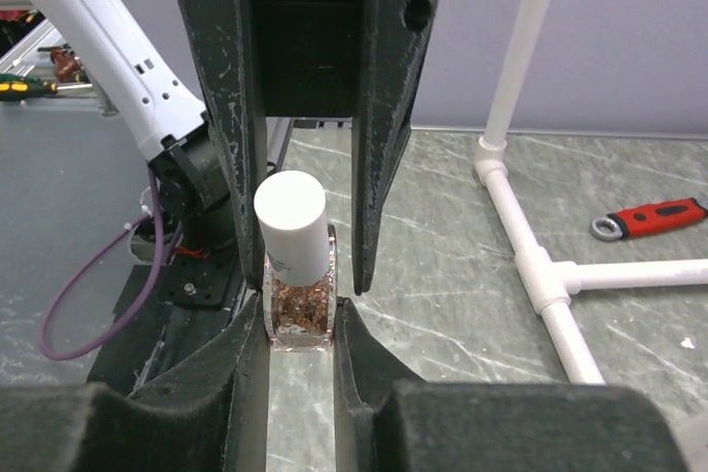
To put a marker next to the pipe at 513,73 on the side farthest from the red-handled wrench at 651,218, should it go on the right or left of the pipe at 513,73 in the photo?
1) left
2) right
-> 1) left
Knock the pipe at 513,73 into the red-handled wrench at 651,218: which way does the red-handled wrench at 651,218 go on camera, right or left?
1) right
2) left
-> 1) right
